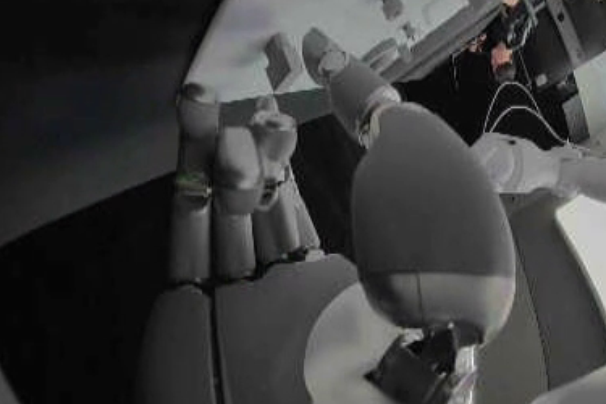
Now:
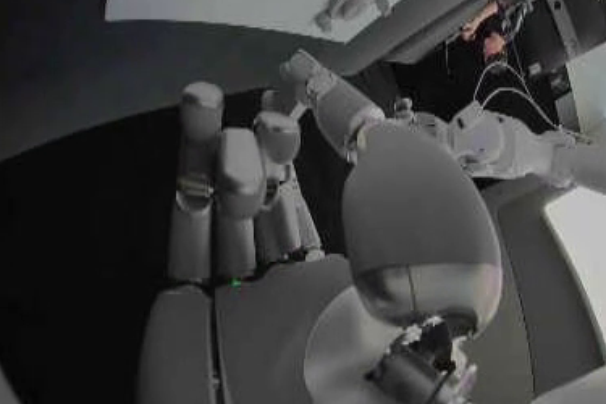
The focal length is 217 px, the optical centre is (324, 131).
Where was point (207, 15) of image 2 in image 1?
[263, 92]
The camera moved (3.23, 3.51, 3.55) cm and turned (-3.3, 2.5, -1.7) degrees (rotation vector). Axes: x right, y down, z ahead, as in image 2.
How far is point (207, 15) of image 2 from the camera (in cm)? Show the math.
In image 1: (263, 92)
Lens distortion: too large to triangulate
Estimated depth ~ 15.4 cm
